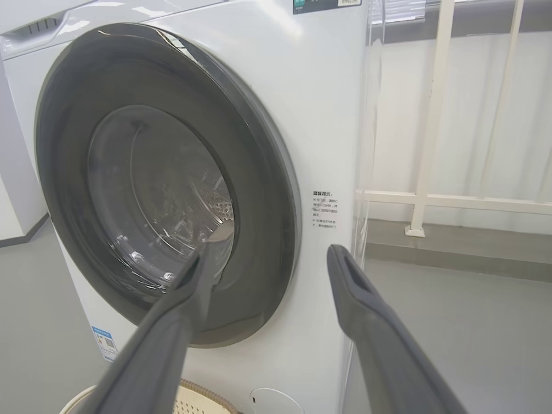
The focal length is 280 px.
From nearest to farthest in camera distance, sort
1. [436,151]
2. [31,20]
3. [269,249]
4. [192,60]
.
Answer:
[192,60]
[269,249]
[31,20]
[436,151]

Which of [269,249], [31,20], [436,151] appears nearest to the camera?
[269,249]

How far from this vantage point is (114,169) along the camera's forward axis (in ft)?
1.591

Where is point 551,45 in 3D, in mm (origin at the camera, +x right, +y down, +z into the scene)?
(803, -472, 805)

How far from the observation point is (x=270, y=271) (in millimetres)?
354

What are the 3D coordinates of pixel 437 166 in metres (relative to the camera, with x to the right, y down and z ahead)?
(0.579, -0.144, 1.029)

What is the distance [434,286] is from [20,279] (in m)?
1.590

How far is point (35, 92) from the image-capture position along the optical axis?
0.432 m

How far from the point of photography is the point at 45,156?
0.443 m

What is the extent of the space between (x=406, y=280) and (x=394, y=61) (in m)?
0.740

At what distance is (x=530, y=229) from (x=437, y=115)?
578 millimetres

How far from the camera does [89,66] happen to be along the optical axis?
35.3cm

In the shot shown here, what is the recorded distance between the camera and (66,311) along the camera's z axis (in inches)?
34.83

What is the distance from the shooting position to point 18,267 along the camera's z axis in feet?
3.907

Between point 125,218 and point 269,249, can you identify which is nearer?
point 269,249

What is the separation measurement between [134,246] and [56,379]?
0.456m

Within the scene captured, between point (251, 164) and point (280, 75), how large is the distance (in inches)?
3.97

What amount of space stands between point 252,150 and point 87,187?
35.6 cm

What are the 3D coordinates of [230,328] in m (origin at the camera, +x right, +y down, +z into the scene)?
(-0.064, 0.174, 0.400)

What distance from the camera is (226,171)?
0.348 m

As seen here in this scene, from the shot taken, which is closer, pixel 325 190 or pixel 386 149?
pixel 325 190

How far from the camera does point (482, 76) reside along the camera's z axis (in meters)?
0.889

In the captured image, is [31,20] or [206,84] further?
[31,20]
